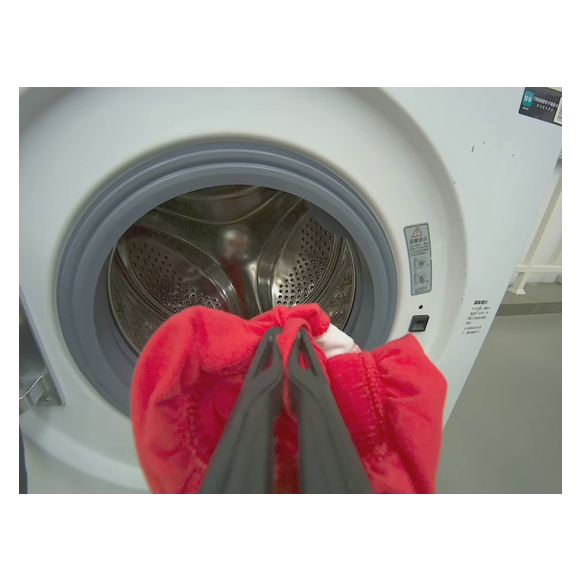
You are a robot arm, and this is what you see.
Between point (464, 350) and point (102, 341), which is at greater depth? Point (464, 350)
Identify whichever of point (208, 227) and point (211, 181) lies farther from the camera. Point (208, 227)
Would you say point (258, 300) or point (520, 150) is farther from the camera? Point (258, 300)
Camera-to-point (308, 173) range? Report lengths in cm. 21.8 cm
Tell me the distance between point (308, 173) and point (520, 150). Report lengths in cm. 19.5 cm
